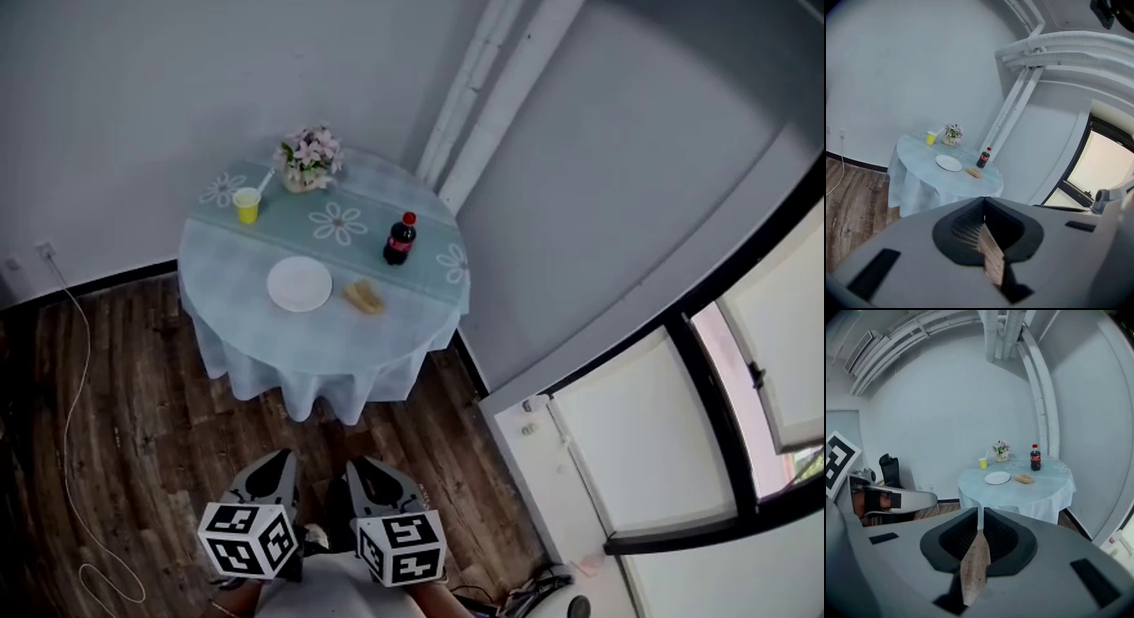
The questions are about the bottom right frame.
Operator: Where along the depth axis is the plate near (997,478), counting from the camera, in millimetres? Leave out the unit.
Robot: 540
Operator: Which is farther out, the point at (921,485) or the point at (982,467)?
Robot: point at (921,485)
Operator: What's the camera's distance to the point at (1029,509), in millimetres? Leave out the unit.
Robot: 301
